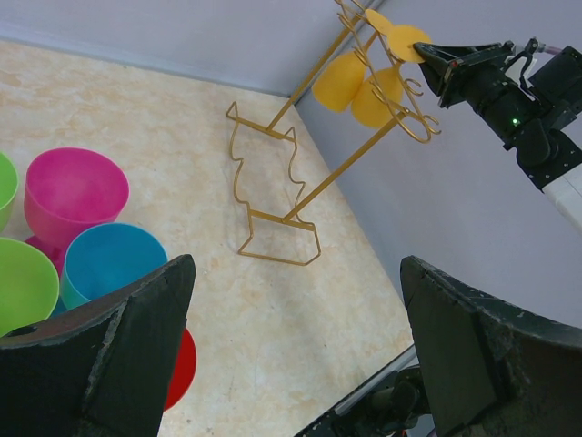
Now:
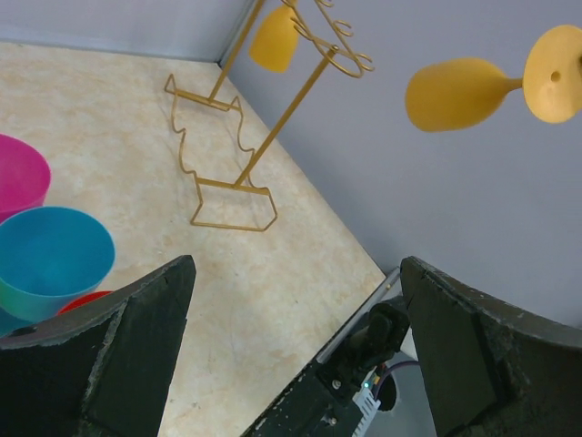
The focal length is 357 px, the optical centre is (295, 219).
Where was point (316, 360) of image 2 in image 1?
[334, 410]
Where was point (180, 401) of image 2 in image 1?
[196, 423]
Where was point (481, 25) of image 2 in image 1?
hidden
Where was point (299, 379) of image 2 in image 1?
[314, 427]
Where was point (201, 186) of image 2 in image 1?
[252, 217]
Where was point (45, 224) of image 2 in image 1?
[114, 237]
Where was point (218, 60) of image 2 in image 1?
[291, 96]
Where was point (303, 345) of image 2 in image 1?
[324, 392]
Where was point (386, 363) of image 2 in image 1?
[406, 431]
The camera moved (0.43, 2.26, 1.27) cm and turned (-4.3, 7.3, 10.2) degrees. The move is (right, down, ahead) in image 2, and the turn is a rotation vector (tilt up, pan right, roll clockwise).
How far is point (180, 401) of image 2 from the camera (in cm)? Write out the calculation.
Same point in image 1: (196, 423)
Lens distortion: small
With the camera's turn undone = (196, 423) rotated by (4.3, -7.3, -10.2) degrees = (186, 414)
Shift in y = 414 - 401 = 13 px
Pixels from centre = 414 - 219 = 195 px
Depth = (focal length · move down - pixels from centre · move ahead) / shift = (357 · 2.26 - 195 · 1.27) / 13 = (806.82 - 247.65) / 13 = 559.17 / 13 = 43.0 cm
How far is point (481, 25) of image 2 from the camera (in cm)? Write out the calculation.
Same point in image 1: hidden, so can't triangulate
Estimated depth ≈ 65.0 cm
